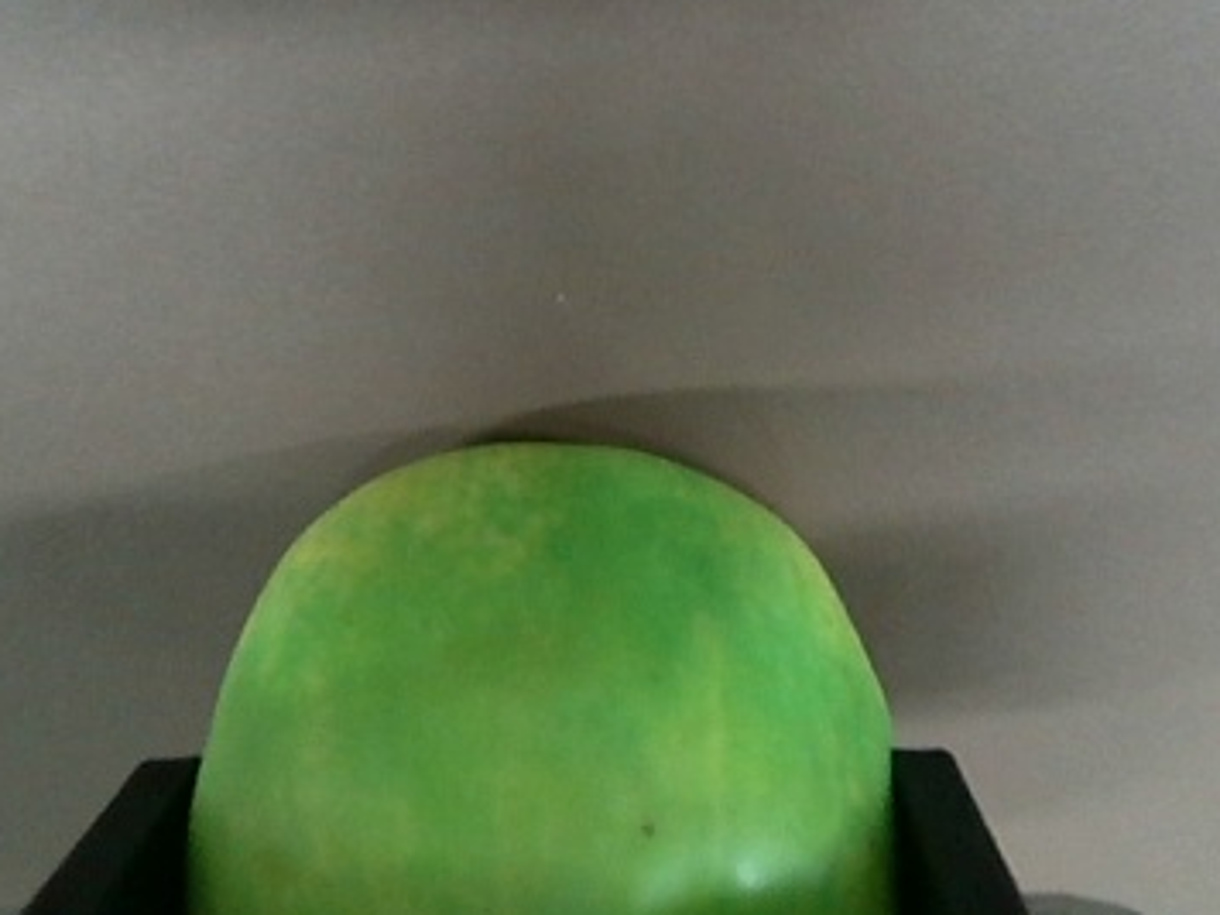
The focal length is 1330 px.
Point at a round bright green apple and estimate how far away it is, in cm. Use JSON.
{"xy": [539, 803], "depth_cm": 11.8}
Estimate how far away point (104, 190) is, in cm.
15.5
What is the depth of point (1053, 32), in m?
0.144
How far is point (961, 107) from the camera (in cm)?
14.8
